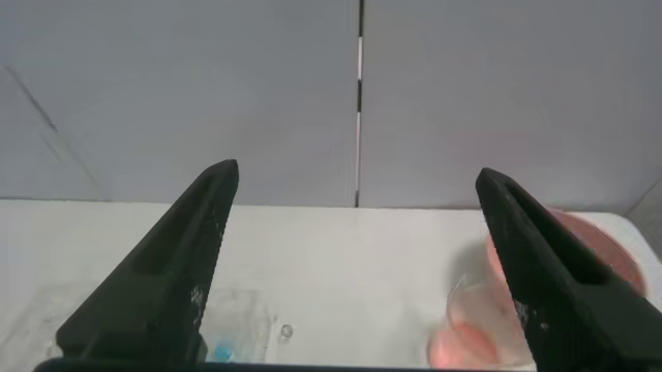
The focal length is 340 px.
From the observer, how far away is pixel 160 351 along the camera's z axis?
0.069 metres

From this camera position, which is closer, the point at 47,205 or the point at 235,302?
the point at 235,302

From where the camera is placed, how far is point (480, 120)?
389mm

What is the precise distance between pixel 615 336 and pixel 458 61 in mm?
328

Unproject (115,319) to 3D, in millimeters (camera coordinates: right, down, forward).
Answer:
(-42, 26, 66)

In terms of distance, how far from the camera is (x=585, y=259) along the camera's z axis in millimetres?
81

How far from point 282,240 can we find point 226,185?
1.214ft

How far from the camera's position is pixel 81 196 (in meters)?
0.518

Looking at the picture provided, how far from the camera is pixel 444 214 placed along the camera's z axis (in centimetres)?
49.3

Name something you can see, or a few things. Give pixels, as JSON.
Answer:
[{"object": "beaker", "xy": [481, 331]}]

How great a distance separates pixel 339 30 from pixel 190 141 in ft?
0.771

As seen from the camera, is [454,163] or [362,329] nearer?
[362,329]

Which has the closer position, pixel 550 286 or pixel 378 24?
pixel 550 286

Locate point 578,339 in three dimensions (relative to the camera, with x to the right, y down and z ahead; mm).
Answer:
(53, 32, 71)

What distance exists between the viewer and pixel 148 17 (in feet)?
1.063

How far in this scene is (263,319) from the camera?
15.52 inches

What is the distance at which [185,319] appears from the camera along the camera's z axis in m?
0.080

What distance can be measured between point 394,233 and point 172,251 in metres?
0.417
